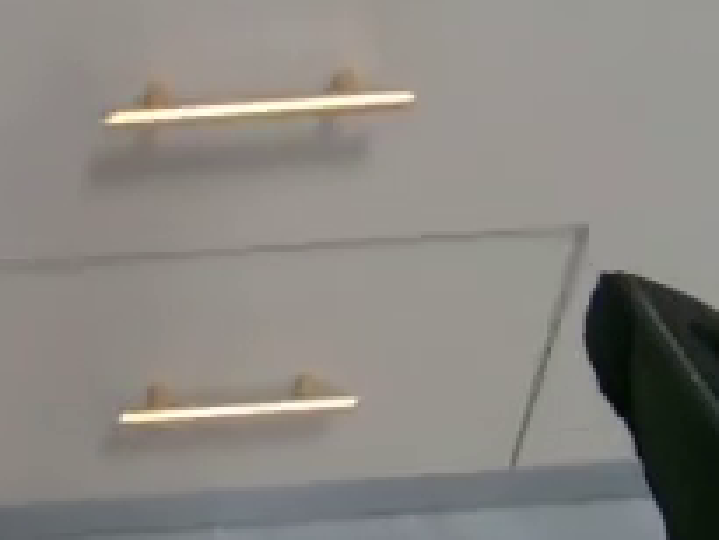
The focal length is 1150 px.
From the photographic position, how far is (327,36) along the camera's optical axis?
58.0 centimetres

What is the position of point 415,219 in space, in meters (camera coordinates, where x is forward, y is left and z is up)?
(0.668, -0.028, 0.028)

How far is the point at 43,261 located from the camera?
619mm

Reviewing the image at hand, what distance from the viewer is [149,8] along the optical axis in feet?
1.79

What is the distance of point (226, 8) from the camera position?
0.56m

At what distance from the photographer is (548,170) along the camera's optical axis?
67.0 centimetres

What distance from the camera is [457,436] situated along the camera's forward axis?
800 millimetres

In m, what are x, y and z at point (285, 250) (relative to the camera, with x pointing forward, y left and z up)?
(0.658, 0.043, 0.011)

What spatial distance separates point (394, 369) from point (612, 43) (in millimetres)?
231

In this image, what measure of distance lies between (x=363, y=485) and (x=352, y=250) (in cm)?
27.4

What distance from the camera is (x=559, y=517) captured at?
94.0cm

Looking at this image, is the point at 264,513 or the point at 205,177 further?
the point at 264,513

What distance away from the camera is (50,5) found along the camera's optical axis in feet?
1.74

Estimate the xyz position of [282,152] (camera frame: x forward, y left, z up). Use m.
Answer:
(0.617, 0.042, 0.062)

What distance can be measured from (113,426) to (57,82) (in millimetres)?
251

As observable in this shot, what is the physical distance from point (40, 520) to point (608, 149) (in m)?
0.46

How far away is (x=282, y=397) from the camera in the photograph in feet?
2.41

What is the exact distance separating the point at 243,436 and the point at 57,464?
12.3 centimetres

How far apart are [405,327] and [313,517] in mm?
235
